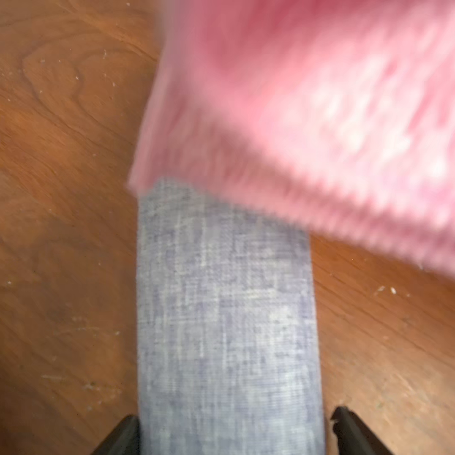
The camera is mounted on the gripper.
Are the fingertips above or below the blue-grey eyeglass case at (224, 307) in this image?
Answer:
Below.
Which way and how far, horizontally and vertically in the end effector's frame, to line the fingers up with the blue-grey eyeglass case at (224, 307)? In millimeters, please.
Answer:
left: 6, then up: 38
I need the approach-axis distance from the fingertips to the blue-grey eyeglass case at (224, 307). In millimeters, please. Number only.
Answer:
6
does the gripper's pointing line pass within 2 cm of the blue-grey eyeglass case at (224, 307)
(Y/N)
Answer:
N.
